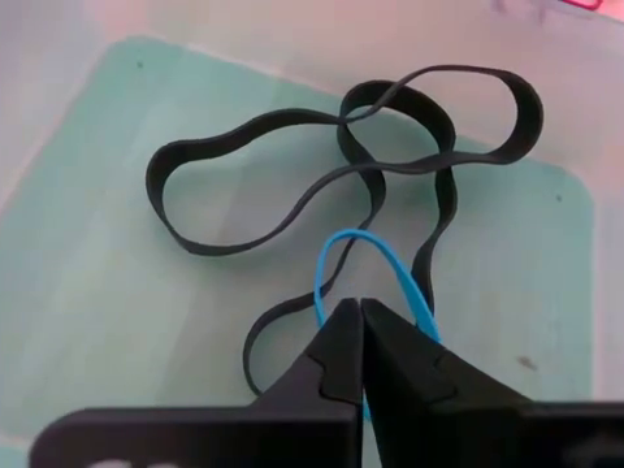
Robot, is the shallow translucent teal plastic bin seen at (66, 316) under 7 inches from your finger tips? Yes.
